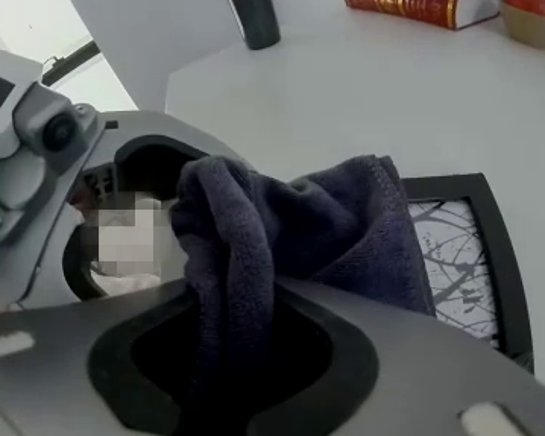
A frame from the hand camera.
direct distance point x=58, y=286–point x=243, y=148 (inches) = 6.9
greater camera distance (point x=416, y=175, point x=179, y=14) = point x=179, y=14
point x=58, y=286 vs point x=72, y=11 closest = point x=58, y=286
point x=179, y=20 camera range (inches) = 37.1
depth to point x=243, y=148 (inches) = 8.1
